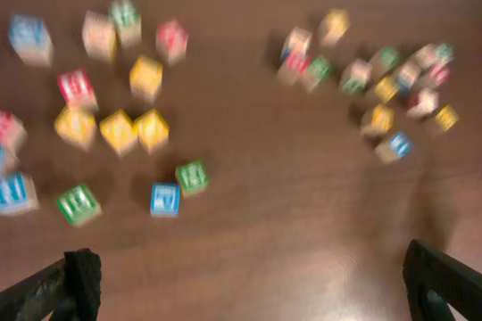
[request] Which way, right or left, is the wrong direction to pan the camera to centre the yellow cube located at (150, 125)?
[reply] Right.
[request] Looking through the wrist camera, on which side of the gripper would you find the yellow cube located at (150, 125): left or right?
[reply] Left.
